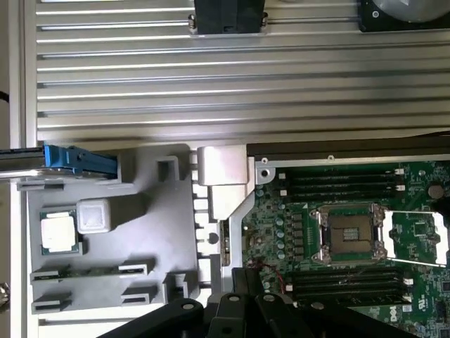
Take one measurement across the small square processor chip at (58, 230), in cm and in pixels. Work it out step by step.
Actual span ≈ 5.0 cm
Edges: (57, 213), (61, 252)
Apparent span = √((61 - 57)² + (252 - 213)²) = 39 px
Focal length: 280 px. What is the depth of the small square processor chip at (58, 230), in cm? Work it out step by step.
Depth = focal length × actual span / apparent span = 280 × 5.0 / 39 = 35.9 cm
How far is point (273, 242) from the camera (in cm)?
35.0
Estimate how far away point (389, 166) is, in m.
0.353
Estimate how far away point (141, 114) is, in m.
0.378
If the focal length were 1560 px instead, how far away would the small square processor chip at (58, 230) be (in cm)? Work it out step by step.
Depth = focal length × actual span / apparent span = 1560 × 5.0 / 39 = 200.0 cm
